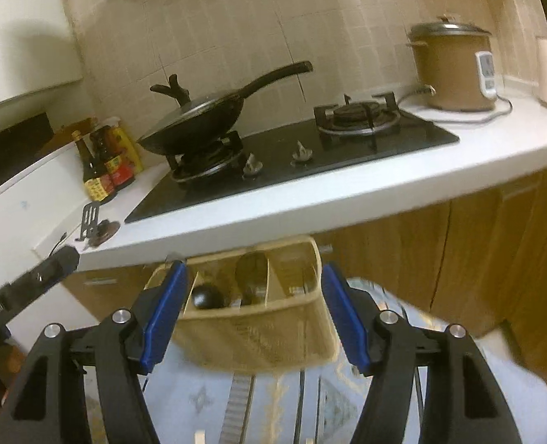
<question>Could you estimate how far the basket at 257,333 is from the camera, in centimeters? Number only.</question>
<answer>21.7</answer>
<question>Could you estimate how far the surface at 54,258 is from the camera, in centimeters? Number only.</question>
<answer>13.4</answer>
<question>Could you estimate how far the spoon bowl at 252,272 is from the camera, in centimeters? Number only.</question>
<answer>25.9</answer>
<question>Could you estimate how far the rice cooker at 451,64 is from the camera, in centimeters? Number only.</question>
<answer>42.2</answer>
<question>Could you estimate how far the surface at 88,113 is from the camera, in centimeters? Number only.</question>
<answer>79.9</answer>
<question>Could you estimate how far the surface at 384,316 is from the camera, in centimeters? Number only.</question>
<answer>7.7</answer>
